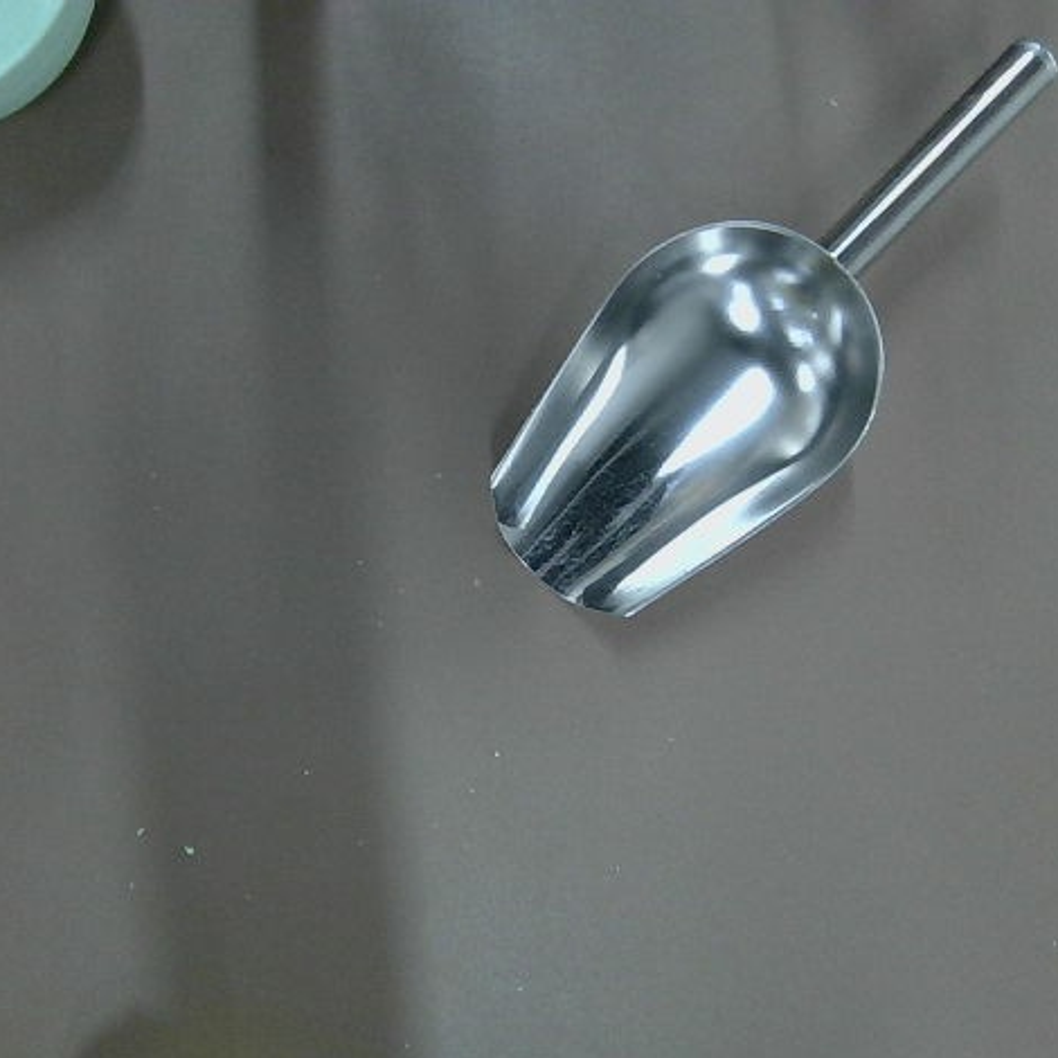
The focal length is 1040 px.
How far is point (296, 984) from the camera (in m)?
0.379
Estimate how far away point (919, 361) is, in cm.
38.5
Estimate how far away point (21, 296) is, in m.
0.384
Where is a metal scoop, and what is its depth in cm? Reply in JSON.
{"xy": [714, 395], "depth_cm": 35.7}
